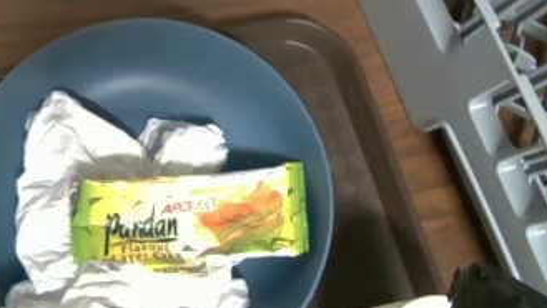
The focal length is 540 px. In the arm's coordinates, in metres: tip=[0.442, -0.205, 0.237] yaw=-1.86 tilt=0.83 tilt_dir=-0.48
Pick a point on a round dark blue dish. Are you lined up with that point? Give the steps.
Round dark blue dish: pixel (150, 67)
Where the gripper would land if lowered straight down: (141, 298)
Gap right in the picture: about -0.003 m
Gap up in the picture: about 0.135 m
Picture right, in the arm's axes = (cos(yaw), sin(yaw)) = (cos(-1.86), sin(-1.86)) = (-0.285, -0.958)
Picture up, in the arm's axes = (-sin(yaw), cos(yaw)) = (0.958, -0.285)
Move = gap right * picture right + gap up * picture up = -0.003 * (-0.285, -0.958) + 0.135 * (0.958, -0.285) = (0.130, -0.036) m
Goal = tip + move = (0.442, -0.205) + (0.130, -0.036) = (0.572, -0.241) m
Distance to move = sqrt(0.130^2 + (-0.036)^2) = 0.135 m
Lined up (within 0.02 m)? 0.135 >= 0.02, so no
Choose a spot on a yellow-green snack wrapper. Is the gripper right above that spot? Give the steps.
Yellow-green snack wrapper: pixel (162, 223)
Where the gripper would land if lowered straight down: (141, 298)
Gap right in the picture: about 0.009 m
Gap up in the picture: about 0.040 m
Picture right, in the arm's axes = (cos(yaw), sin(yaw)) = (cos(-1.86), sin(-1.86)) = (-0.285, -0.958)
Picture up, in the arm's axes = (-sin(yaw), cos(yaw)) = (0.958, -0.285)
Move = gap right * picture right + gap up * picture up = 0.009 * (-0.285, -0.958) + 0.040 * (0.958, -0.285) = (0.036, -0.020) m
Goal = tip + move = (0.442, -0.205) + (0.036, -0.020) = (0.478, -0.225) m
Distance to move = sqrt(0.036^2 + (-0.020)^2) = 0.041 m
Lined up (within 0.02 m)? 0.041 >= 0.02, so no
